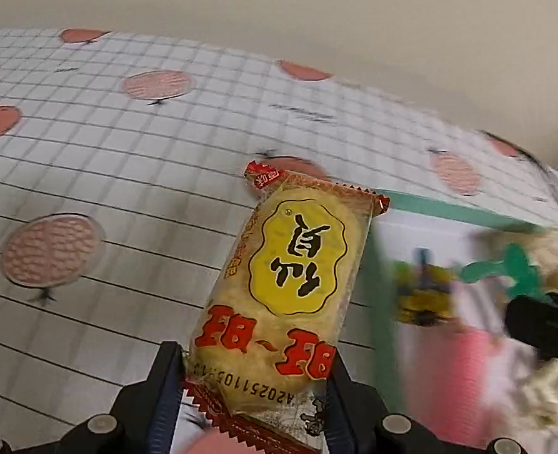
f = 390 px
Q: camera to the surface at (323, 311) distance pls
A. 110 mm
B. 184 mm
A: A
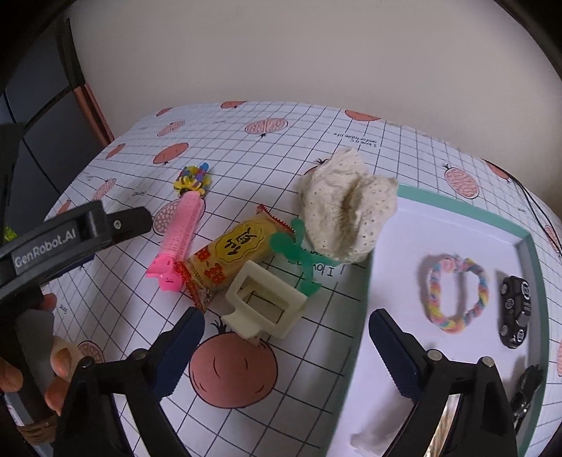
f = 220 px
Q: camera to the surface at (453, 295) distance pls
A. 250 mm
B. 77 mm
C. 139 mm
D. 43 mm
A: C
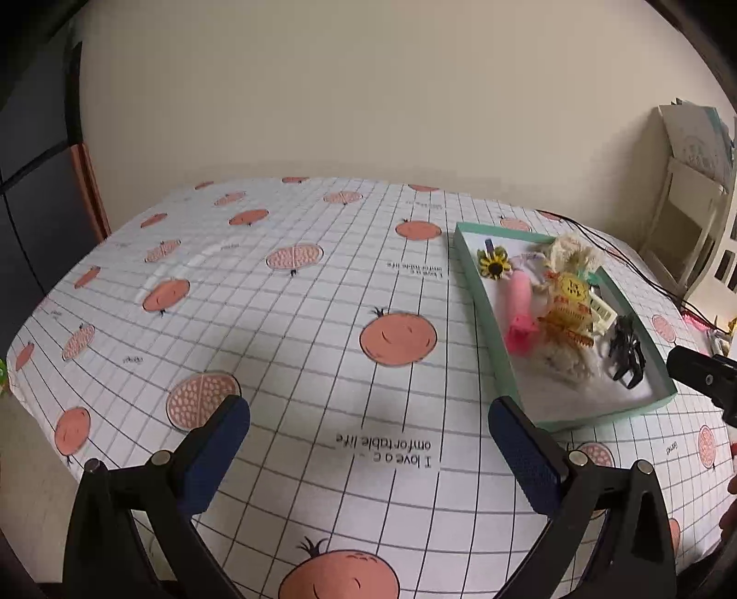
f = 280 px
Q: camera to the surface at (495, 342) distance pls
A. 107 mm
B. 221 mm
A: B
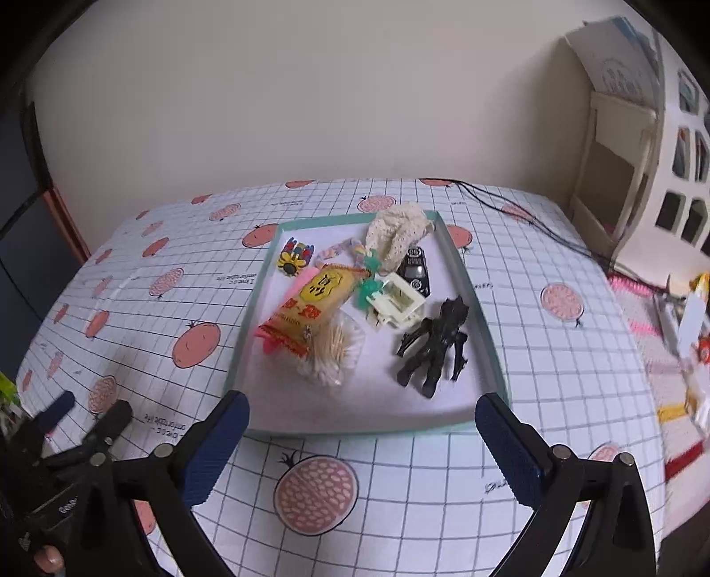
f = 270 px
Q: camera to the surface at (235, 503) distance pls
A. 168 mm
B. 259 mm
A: A
